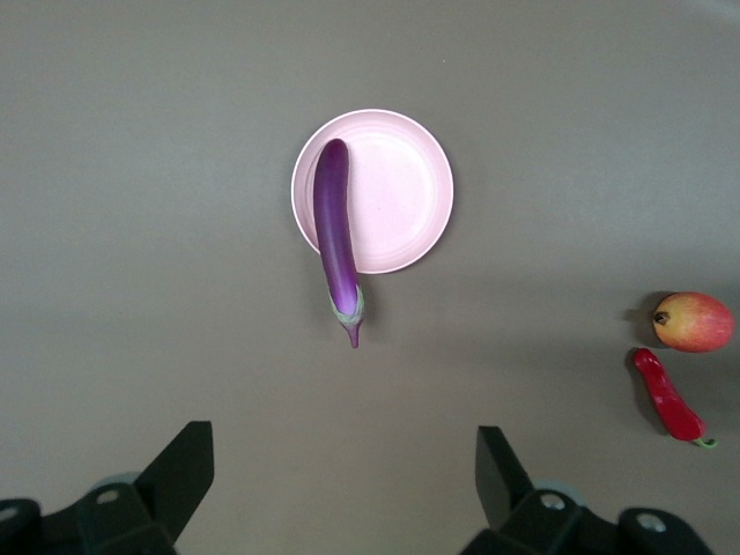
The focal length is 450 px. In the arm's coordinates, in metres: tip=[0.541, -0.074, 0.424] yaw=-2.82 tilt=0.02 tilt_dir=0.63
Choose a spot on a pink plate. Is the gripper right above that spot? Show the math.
Pink plate: pixel (399, 191)
Spot straight below the gripper: (373, 299)
Offset right in the picture ≈ 0.035 m
Offset up in the picture ≈ 0.137 m
Picture right, in the arm's axes = (cos(yaw), sin(yaw)) = (cos(-2.82), sin(-2.82)) = (-0.949, -0.316)
Picture up, in the arm's axes = (-sin(yaw), cos(yaw)) = (0.316, -0.949)
Move = offset right * picture right + offset up * picture up = 0.035 * (-0.949, -0.316) + 0.137 * (0.316, -0.949) = (0.010, -0.141) m
New position = tip + move = (0.541, -0.074) + (0.010, -0.141) = (0.551, -0.215) m
Length of the move = sqrt(0.010^2 + (-0.141)^2) = 0.141 m
Lined up (within 0.02 m)? 0.141 >= 0.02, so no
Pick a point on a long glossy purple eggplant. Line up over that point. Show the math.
Long glossy purple eggplant: pixel (332, 168)
Spot straight below the gripper: (373, 299)
Offset right in the picture ≈ -0.044 m
Offset up in the picture ≈ 0.160 m
Picture right, in the arm's axes = (cos(yaw), sin(yaw)) = (cos(-2.82), sin(-2.82)) = (-0.949, -0.316)
Picture up, in the arm's axes = (-sin(yaw), cos(yaw)) = (0.316, -0.949)
Move = offset right * picture right + offset up * picture up = -0.044 * (-0.949, -0.316) + 0.160 * (0.316, -0.949) = (0.092, -0.138) m
New position = tip + move = (0.541, -0.074) + (0.092, -0.138) = (0.633, -0.212) m
Length of the move = sqrt(0.092^2 + (-0.138)^2) = 0.166 m
Lined up already (within 0.02 m)? 0.166 >= 0.02, so no
